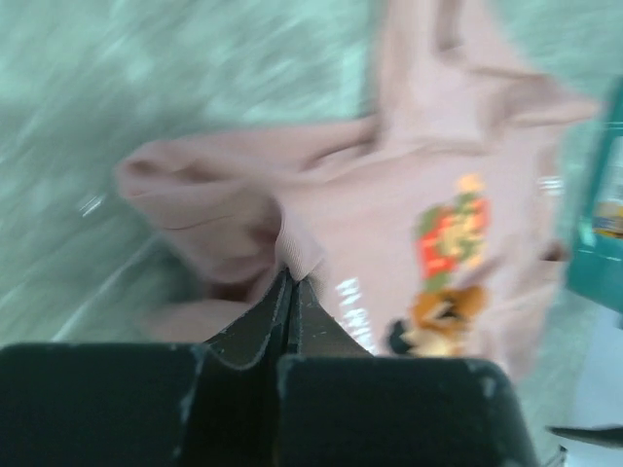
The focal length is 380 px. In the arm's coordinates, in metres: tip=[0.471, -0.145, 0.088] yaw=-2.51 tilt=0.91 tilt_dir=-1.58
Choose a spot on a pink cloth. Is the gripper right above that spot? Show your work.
Pink cloth: pixel (412, 209)
Where the gripper would land: (230, 252)
Error right in the picture: about 0.158 m
Error up in the picture: about 0.009 m
Picture right, in the arm's axes = (cos(yaw), sin(yaw)) = (cos(-2.51), sin(-2.51)) = (-0.807, -0.590)
Picture up, in the arm's axes = (-sin(yaw), cos(yaw)) = (0.590, -0.807)
Move = error right * picture right + error up * picture up = 0.158 * (-0.807, -0.590) + 0.009 * (0.590, -0.807) = (-0.122, -0.100) m
Goal = tip + move = (0.471, -0.145) + (-0.122, -0.100) = (0.349, -0.245) m
Distance to move = sqrt((-0.122)^2 + (-0.100)^2) = 0.158 m
Lined up (within 0.02 m)? 0.158 >= 0.02, so no
